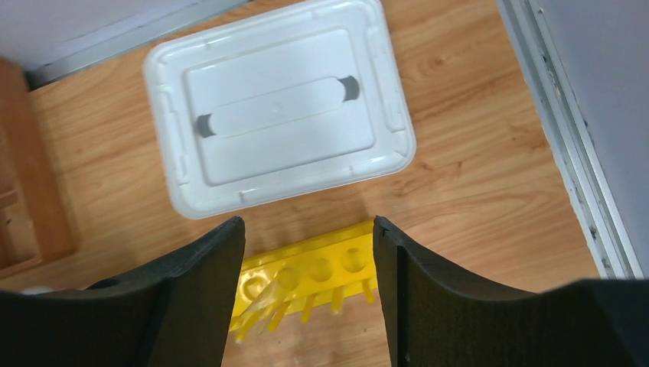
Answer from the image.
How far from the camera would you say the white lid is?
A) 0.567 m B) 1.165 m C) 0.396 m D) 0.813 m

C

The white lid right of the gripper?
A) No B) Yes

A

